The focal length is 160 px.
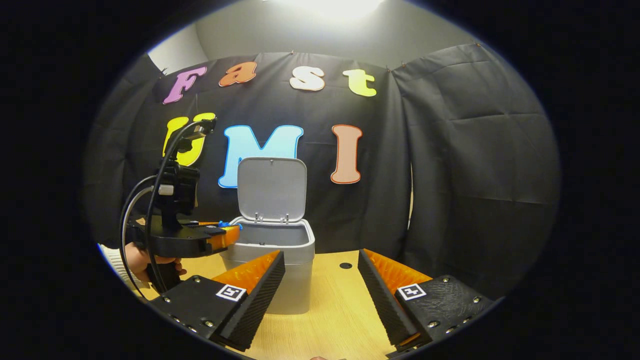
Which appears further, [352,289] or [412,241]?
[412,241]

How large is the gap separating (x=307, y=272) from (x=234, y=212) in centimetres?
48.1

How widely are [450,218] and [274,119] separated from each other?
935 mm

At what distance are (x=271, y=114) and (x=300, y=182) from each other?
42.8cm

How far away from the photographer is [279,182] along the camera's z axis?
424 millimetres

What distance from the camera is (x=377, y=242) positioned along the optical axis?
30.17 inches

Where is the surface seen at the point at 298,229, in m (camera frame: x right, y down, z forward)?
(-0.067, 0.146, 0.438)

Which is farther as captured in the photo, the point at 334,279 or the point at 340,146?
the point at 340,146

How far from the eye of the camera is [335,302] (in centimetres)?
34.4

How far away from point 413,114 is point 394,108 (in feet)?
0.379

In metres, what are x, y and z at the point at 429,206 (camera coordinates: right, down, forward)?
(0.508, 0.120, 0.623)

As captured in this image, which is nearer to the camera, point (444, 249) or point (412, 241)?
point (444, 249)

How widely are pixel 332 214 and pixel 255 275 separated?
64.8 cm

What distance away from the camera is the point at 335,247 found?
0.744 meters

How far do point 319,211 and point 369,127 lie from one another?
1.739ft

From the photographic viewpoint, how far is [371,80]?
73.1cm

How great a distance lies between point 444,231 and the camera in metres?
0.542

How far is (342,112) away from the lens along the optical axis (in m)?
0.693

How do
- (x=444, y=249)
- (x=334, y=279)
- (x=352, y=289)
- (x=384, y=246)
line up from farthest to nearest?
(x=384, y=246) → (x=444, y=249) → (x=334, y=279) → (x=352, y=289)

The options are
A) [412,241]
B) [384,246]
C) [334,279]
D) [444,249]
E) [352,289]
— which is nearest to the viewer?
[352,289]

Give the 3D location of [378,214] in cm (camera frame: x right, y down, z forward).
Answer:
(28.5, 17.4, 75.6)

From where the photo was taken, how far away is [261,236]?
421mm

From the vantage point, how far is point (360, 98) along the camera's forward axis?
71.6 cm
